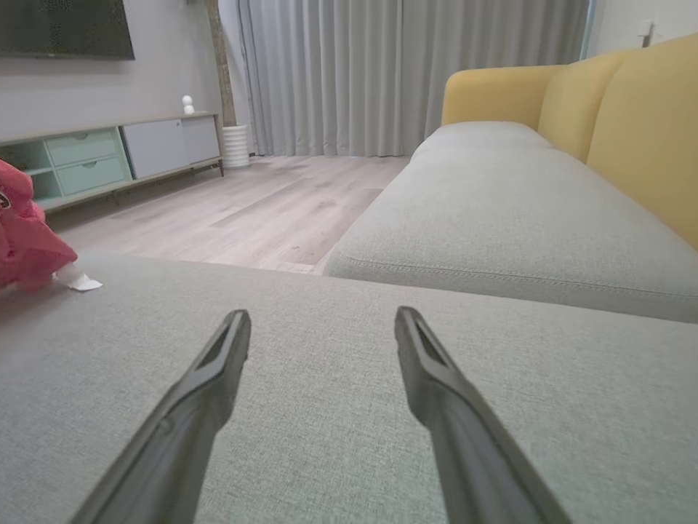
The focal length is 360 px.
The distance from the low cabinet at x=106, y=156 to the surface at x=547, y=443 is 2444 mm.
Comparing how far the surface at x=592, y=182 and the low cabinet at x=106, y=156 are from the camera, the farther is the low cabinet at x=106, y=156.
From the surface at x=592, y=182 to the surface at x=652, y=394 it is 749 mm.
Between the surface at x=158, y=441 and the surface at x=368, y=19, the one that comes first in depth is the surface at x=158, y=441.
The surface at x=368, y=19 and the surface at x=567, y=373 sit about 3676 mm from each other.
